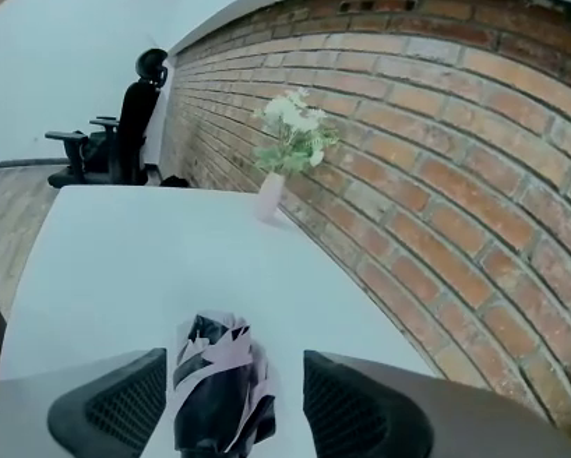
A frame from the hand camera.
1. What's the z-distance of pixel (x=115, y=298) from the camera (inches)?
7.8 in
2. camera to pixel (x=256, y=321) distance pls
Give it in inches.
10.7 in
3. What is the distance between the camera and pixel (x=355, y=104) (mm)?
468 mm
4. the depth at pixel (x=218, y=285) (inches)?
11.7 in
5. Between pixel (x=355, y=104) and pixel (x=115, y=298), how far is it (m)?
0.595 m
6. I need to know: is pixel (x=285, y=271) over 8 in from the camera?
yes
